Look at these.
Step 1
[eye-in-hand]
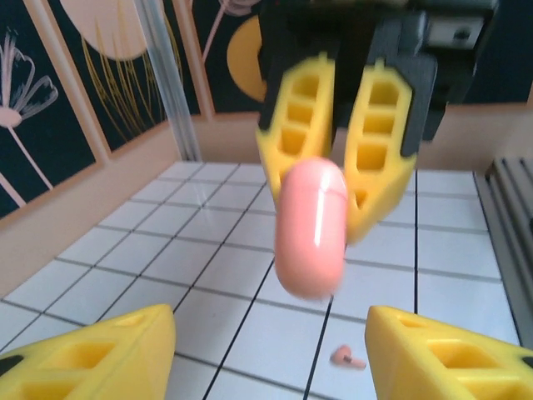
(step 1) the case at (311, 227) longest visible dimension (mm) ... 43
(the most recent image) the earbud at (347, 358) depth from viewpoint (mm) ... 349
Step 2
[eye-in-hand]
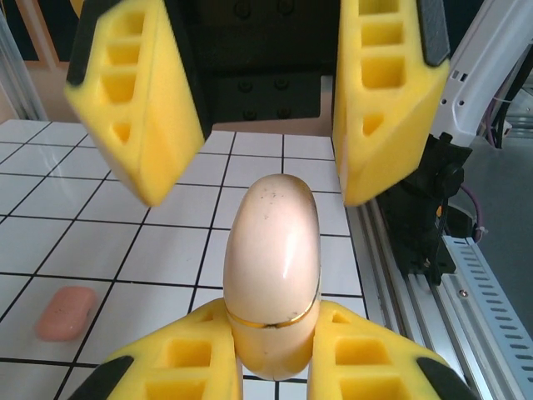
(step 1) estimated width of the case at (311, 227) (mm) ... 22
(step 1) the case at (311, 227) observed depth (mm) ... 94
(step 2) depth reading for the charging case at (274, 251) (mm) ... 69
